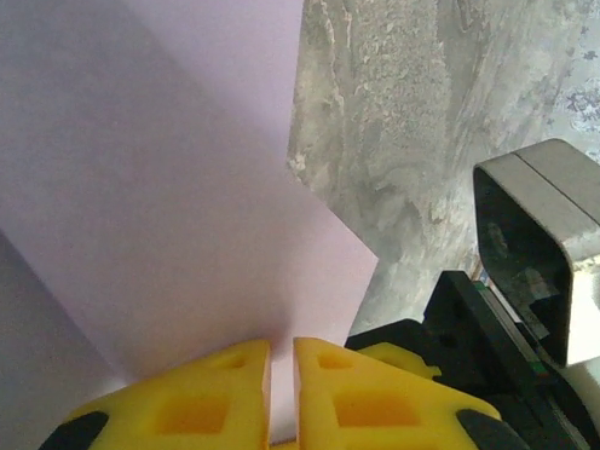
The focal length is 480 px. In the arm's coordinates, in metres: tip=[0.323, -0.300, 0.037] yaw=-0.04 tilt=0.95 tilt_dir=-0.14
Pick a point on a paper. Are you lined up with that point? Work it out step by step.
Paper: at (163, 224)
Spot straight below the gripper: (200, 316)
Error right in the image ≈ -0.013 m
Error up in the image ≈ 0.035 m
Image right, in the arm's axes = (cos(yaw), sin(yaw)) = (cos(-0.04), sin(-0.04)) = (0.999, -0.040)
Image up, in the arm's axes = (-sin(yaw), cos(yaw)) = (0.040, 0.999)
Move = error right × image right + error up × image up = -0.013 × (0.999, -0.040) + 0.035 × (0.040, 0.999) = (-0.012, 0.035) m
Target = tip + move = (0.323, -0.300) + (-0.012, 0.035) = (0.311, -0.265) m
Length of the move = √((-0.012)² + 0.035²) = 0.037 m
Lined up (within 0.02 m)? 0.037 ≥ 0.02, so no
